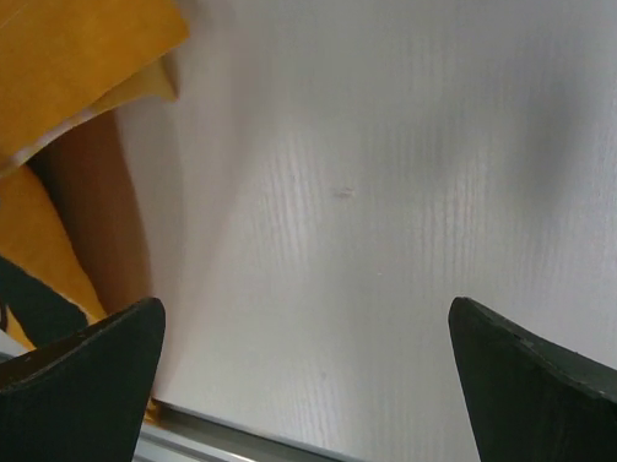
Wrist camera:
Q: How far is the spot at pixel (324, 223) from me, looking through this camera?
Options: 152 millimeters | 249 millimeters
A: 249 millimeters
Q: What's the depth of the spot at pixel (336, 412) in this frame?
Options: 290 millimeters | 517 millimeters
A: 290 millimeters
Q: what depth is the table near (416, 124) at
Options: 211 millimeters | 368 millimeters
A: 211 millimeters
Q: which one closer to camera, the spot at pixel (118, 217) or the spot at pixel (145, 93)?
Options: the spot at pixel (118, 217) | the spot at pixel (145, 93)
A: the spot at pixel (145, 93)
